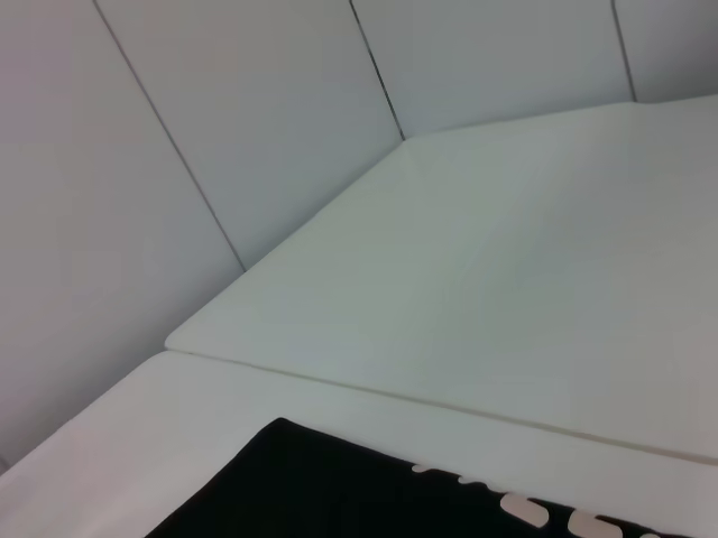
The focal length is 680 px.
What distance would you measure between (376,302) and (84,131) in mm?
418

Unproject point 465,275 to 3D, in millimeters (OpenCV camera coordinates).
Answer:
(103, 4, 701)

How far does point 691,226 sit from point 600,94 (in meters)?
0.39

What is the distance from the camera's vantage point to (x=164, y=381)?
776mm

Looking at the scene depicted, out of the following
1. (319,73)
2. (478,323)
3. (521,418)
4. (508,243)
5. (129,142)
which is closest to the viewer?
(521,418)

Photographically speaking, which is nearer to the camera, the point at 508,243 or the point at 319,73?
the point at 508,243

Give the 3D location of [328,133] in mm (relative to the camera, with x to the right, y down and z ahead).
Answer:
(-59, -217, 1073)

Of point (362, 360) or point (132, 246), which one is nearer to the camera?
point (362, 360)

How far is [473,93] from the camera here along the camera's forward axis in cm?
105.0

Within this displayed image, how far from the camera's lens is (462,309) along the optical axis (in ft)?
2.12

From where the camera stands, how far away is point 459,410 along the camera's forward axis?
52.8 cm

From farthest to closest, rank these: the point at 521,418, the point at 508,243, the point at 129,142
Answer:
the point at 129,142 > the point at 508,243 > the point at 521,418

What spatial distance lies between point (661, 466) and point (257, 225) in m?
0.71

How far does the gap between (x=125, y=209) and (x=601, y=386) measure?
2.083 feet

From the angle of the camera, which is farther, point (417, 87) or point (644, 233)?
point (417, 87)

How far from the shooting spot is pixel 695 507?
1.238 feet

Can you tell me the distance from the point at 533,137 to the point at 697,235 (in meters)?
0.40

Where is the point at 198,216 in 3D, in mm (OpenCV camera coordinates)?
(-232, -75, 942)

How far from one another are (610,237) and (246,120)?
1.797 ft

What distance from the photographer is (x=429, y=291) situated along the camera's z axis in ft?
2.30

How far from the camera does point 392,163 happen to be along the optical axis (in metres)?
1.11

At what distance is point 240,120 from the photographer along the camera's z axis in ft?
3.17

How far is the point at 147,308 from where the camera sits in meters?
0.91
